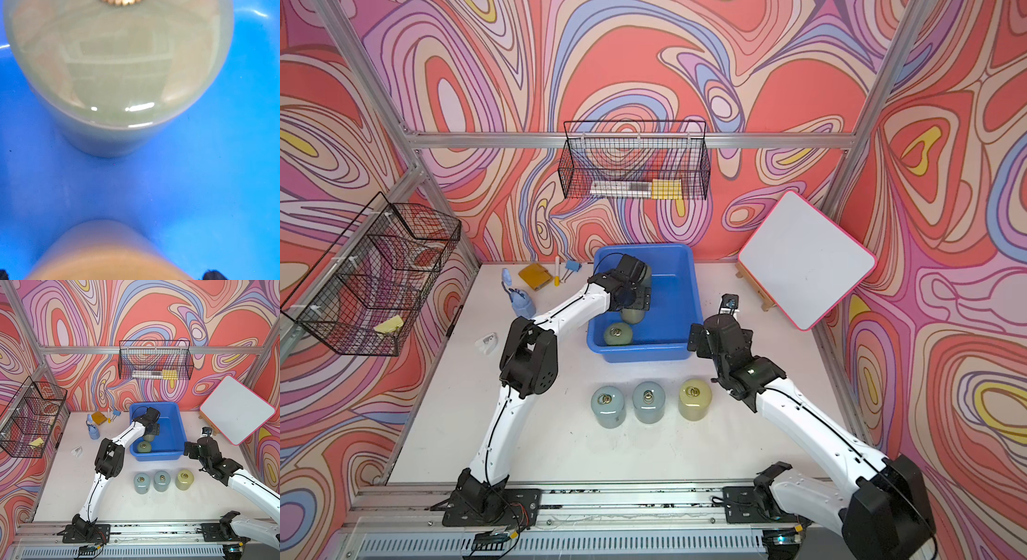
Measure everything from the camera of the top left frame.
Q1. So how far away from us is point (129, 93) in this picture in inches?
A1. 2.9 inches

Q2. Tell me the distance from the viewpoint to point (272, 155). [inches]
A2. 7.1 inches

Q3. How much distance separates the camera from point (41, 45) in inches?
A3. 2.7 inches

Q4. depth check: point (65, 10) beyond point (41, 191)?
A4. no

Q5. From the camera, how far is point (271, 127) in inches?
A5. 7.2 inches

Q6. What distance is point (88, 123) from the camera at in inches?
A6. 3.0 inches

